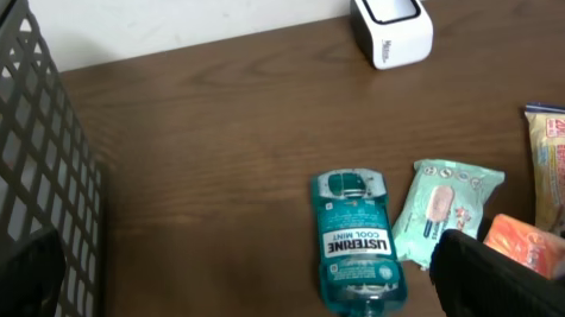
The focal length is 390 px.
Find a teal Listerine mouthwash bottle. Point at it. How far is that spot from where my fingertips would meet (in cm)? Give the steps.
Where the fingertips would meet: pixel (240, 251), depth ≈ 9.5 cm
Teal Listerine mouthwash bottle: pixel (364, 291), depth ≈ 31.3 cm
Forward = object depth − fingertip depth = 31.3 − 9.5 = 21.8 cm
Right of the fingertips ≈ 9.9 cm
Down from the fingertips ≈ 11.1 cm
Total distance = √(forward² + right² + down²) = √(21.8² + 9.9² + 11.1²) = 26.4 cm
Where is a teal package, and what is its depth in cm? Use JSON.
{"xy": [453, 185], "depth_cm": 37.4}
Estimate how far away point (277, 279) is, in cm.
36.6
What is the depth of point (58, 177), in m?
0.311
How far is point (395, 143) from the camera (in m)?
0.462
